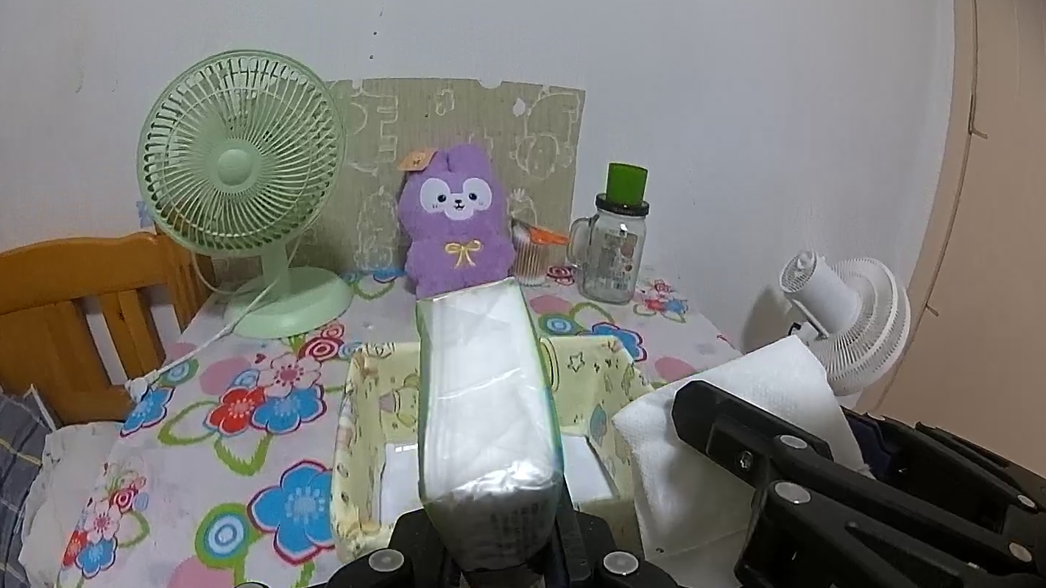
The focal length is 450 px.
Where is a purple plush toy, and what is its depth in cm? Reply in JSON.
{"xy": [456, 219], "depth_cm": 52.9}
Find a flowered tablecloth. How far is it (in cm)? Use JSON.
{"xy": [235, 433], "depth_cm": 35.1}
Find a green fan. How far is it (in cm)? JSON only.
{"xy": [242, 182], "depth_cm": 34.5}
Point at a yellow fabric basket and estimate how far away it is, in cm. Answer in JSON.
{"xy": [610, 388], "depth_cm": 32.7}
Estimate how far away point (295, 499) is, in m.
0.302
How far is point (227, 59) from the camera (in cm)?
28.6
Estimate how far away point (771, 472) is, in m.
0.080
